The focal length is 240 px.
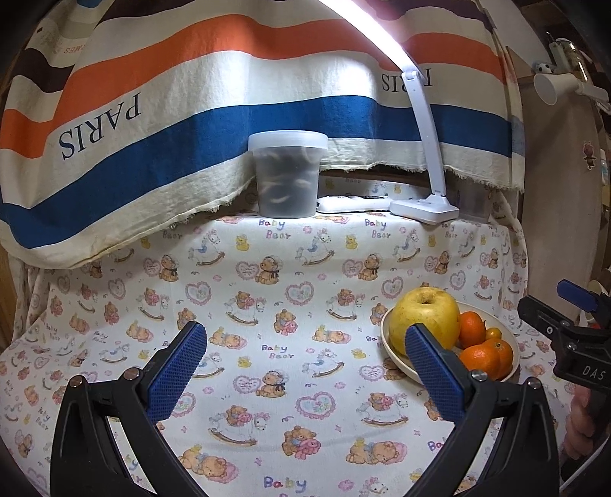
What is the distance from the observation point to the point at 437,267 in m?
0.322

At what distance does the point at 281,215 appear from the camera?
284 millimetres

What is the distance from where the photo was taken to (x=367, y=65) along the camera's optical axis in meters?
0.251

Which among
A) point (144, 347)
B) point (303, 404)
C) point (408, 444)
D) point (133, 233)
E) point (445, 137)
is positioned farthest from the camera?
point (445, 137)

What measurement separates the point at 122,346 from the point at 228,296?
17.0 cm

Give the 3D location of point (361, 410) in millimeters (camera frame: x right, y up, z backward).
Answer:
(52, -141, -175)

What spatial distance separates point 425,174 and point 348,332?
348 millimetres

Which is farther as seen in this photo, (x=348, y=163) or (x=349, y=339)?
(x=348, y=163)

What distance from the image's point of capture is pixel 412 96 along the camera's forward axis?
0.252 m

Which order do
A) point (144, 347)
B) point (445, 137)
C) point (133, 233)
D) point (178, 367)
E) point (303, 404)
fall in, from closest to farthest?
point (178, 367), point (303, 404), point (133, 233), point (144, 347), point (445, 137)

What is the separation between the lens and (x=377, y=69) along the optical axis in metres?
0.274

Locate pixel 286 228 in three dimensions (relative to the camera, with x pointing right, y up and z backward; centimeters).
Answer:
(-2.0, 3.2, -27.3)

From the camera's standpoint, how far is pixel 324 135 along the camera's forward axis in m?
0.263

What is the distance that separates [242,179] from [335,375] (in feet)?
0.841

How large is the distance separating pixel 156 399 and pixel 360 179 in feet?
1.344

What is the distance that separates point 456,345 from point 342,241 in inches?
7.86

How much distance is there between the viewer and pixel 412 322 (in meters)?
0.208

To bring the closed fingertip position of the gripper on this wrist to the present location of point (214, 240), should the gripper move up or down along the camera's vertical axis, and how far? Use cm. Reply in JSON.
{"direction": "up", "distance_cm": 5.2}

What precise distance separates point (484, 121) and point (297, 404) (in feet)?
1.457

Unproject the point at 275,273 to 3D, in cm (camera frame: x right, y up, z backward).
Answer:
(-3.5, -2.3, -28.6)

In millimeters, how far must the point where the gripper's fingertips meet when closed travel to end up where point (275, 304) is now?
170

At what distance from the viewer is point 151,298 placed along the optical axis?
264 millimetres

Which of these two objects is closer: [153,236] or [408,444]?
[408,444]

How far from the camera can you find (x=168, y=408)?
63mm

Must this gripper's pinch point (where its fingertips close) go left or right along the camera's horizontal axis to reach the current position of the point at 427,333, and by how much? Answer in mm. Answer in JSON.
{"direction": "right", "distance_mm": 57}

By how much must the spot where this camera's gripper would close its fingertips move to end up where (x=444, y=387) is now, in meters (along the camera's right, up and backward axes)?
(0.051, -0.013, 0.066)

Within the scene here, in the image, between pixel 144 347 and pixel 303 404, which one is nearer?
pixel 303 404
